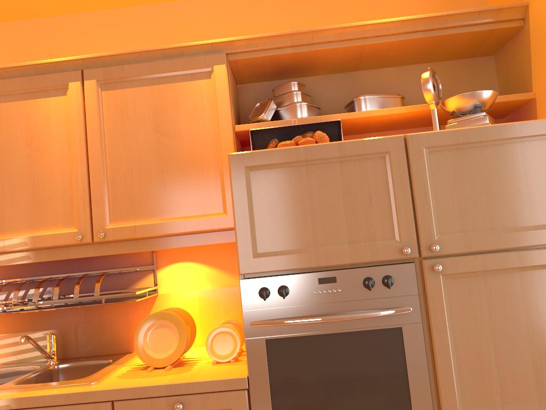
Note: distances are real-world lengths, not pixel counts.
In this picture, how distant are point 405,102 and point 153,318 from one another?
4.78ft

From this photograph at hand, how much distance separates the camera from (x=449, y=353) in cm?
150

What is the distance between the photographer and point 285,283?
1.56 metres

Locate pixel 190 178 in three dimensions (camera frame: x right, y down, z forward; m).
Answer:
(-0.33, -0.11, 1.88)

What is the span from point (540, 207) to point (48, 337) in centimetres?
199

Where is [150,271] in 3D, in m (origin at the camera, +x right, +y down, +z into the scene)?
(-0.57, 0.31, 2.18)

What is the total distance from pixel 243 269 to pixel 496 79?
151 centimetres

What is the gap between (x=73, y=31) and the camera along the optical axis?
7.58 ft

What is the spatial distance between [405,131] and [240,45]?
2.78ft

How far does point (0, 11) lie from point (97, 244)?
4.15ft

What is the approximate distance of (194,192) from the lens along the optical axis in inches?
73.9

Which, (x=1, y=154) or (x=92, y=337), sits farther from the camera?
(x=92, y=337)

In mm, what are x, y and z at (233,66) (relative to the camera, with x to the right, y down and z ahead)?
(-169, -589, 2014)

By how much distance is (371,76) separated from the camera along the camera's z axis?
221 cm

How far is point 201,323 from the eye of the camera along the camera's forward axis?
215 centimetres

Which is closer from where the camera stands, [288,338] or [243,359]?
[288,338]

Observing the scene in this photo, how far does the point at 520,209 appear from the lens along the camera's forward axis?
1.54 meters

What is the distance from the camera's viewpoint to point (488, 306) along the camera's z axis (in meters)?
1.52

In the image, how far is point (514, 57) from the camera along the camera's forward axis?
6.55ft

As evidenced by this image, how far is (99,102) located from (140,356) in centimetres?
102

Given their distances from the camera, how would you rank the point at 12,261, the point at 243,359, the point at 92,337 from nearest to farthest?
1. the point at 243,359
2. the point at 12,261
3. the point at 92,337

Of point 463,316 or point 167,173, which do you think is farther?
point 167,173

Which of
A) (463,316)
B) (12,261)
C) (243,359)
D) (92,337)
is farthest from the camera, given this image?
(92,337)
